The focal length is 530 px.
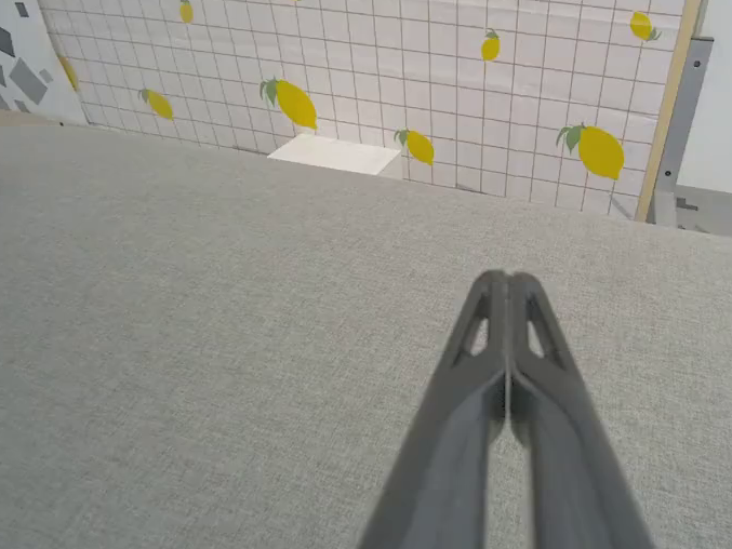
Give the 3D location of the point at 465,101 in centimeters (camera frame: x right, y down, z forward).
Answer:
(17.2, -30.3, 89.8)

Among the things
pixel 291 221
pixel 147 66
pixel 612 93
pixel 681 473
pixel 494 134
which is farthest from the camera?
pixel 147 66

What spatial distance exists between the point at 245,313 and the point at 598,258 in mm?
232

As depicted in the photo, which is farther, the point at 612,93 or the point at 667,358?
the point at 612,93

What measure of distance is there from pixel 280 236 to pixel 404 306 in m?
0.122

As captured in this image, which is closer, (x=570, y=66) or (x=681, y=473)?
(x=681, y=473)

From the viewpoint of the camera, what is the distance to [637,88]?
74.6cm

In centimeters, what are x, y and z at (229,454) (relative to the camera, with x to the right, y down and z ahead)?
(-5.8, 8.0, 26.2)

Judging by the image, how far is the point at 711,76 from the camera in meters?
0.828

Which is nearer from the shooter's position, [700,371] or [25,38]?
[700,371]

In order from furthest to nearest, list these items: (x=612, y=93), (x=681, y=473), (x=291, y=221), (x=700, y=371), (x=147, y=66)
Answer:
1. (x=147, y=66)
2. (x=612, y=93)
3. (x=291, y=221)
4. (x=700, y=371)
5. (x=681, y=473)

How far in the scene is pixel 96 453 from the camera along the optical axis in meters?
0.275

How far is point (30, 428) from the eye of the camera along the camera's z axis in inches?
11.47

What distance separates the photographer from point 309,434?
0.867 ft

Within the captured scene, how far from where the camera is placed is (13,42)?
1306 mm

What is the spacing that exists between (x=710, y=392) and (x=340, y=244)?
252 millimetres

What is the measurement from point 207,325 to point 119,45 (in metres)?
1.063

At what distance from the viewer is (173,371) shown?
30.7cm

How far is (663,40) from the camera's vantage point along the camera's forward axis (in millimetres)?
690

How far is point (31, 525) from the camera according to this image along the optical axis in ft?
0.830

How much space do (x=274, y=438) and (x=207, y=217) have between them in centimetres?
21.6

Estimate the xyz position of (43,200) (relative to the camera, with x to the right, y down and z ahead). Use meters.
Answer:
(-0.247, -0.060, 0.473)

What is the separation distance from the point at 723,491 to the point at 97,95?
1.400 metres
